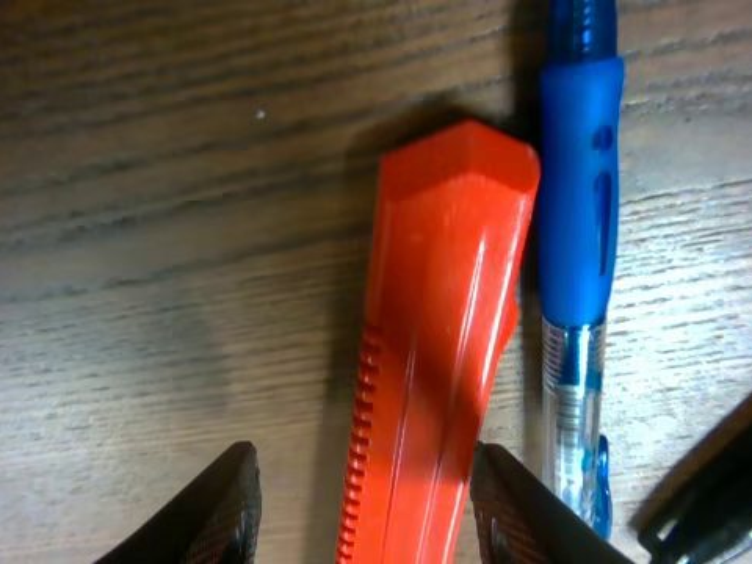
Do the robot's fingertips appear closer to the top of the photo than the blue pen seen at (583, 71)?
No.
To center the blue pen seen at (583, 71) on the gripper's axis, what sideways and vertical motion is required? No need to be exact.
3 centimetres right, then 7 centimetres up.
